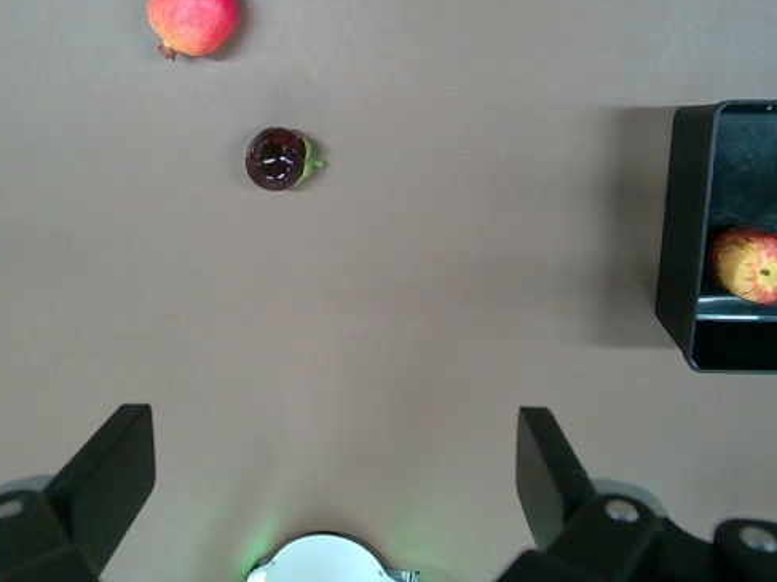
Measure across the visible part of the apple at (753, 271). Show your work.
Actual size ≈ 6.5 cm
Edges: (745, 298), (767, 232)
Size in pixels = √((767 − 745)² + (298 − 232)²) = 70 px
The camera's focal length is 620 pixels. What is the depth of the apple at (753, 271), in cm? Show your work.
Depth = focal length × actual size ÷ size in pixels = 620 × 6.5 ÷ 70 = 57.6 cm
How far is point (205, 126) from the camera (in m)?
0.63
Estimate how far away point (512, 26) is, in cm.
59.7
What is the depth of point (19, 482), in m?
0.71
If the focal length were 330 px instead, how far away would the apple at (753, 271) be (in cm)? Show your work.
Depth = focal length × actual size ÷ size in pixels = 330 × 6.5 ÷ 70 = 30.6 cm
